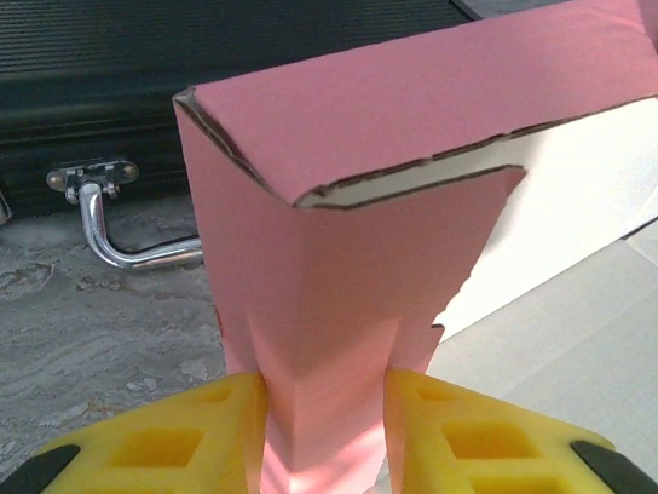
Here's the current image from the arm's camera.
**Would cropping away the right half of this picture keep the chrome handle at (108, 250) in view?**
yes

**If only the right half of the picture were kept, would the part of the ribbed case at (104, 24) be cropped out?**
yes

